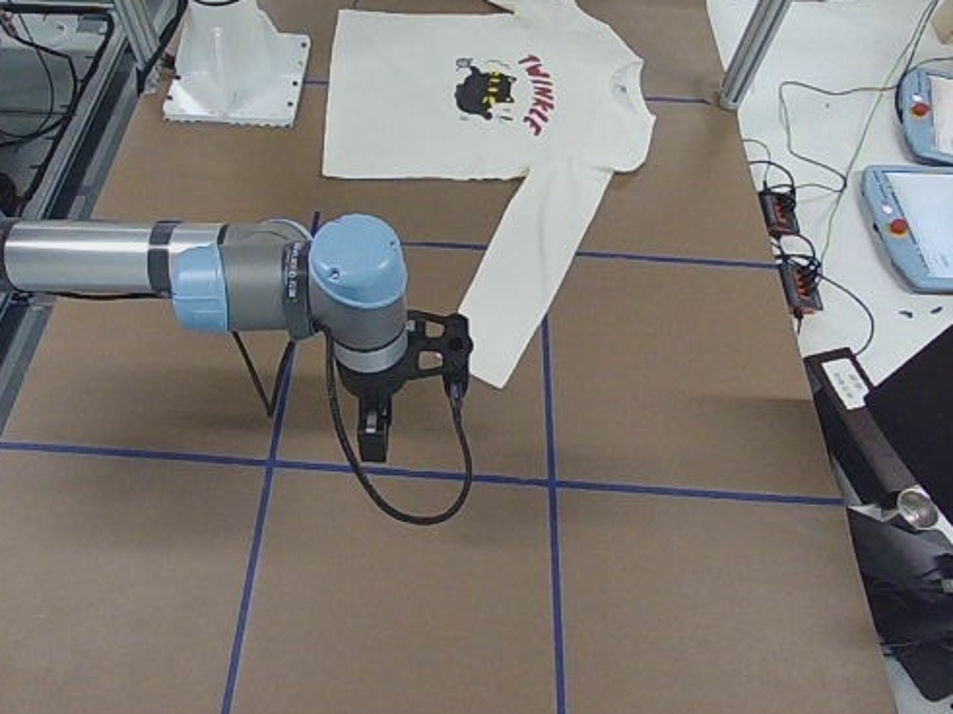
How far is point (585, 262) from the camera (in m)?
1.227
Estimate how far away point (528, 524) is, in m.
0.974
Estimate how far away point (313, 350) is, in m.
1.129
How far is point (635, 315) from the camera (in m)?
1.164
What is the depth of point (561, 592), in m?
0.926
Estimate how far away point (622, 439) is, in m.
1.044
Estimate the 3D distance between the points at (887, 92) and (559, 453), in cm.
123.6
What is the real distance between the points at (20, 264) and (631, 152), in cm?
106.1
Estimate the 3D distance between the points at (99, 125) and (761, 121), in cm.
214.4
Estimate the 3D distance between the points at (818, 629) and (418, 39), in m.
1.257
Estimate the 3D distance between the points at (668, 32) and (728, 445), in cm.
95.4
